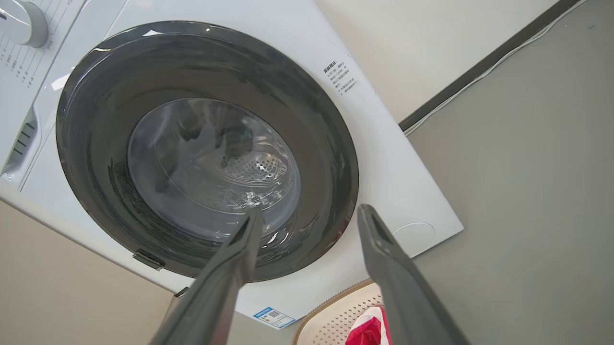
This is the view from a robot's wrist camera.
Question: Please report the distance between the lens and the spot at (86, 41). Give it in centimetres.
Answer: It's 28.1 centimetres away.

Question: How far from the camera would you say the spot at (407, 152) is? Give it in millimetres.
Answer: Its depth is about 403 millimetres.

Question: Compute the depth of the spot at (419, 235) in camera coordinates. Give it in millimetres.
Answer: Estimated at 524 millimetres.

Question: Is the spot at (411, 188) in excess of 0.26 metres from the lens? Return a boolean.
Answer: true

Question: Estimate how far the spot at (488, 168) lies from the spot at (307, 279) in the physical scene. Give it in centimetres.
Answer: 52.1 centimetres or so.

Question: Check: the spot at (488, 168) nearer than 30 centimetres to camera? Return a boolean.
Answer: false

